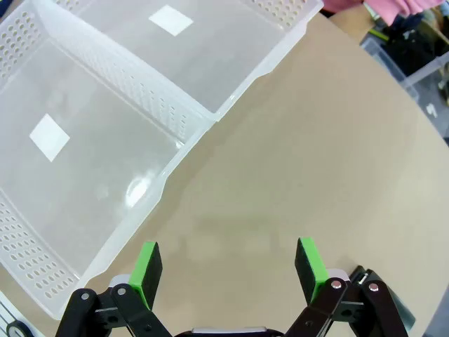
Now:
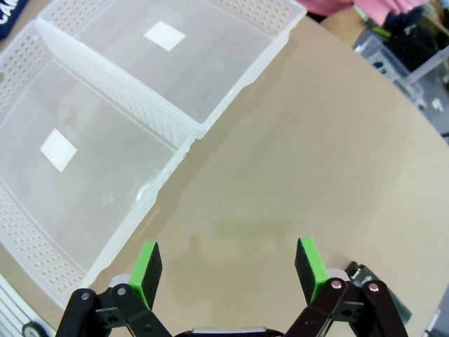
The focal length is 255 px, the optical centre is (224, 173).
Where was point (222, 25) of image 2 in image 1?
[232, 13]
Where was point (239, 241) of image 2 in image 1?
[245, 243]
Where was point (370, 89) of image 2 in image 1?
[380, 90]
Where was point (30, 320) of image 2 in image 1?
[15, 319]
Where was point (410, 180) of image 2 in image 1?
[415, 184]
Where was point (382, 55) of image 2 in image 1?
[379, 57]
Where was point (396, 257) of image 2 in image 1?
[399, 261]
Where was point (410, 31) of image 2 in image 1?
[409, 36]
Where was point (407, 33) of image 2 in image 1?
[405, 37]
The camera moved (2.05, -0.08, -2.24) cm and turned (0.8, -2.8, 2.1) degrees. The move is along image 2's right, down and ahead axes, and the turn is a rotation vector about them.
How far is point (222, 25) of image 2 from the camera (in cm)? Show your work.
Match in image 1: (232, 13)
Lens distortion: too large to triangulate
Estimated depth ≈ 32.1 cm
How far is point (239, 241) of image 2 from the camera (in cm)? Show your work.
Match in image 1: (245, 243)
Lens distortion: small
Corrected for the turn = (245, 243) rotated by (-0.8, 2.8, -2.1) degrees = (260, 246)
Shift in x = 260 - 239 = 21 px
Pixels from centre = 260 - 224 = 36 px
Depth = (focal length · move right - pixels from centre · move ahead) / shift = (255 · 2.05 - 36 · (-2.24)) / 21 = (522.75 - (-80.64)) / 21 = 603.39 / 21 = 28.7 cm
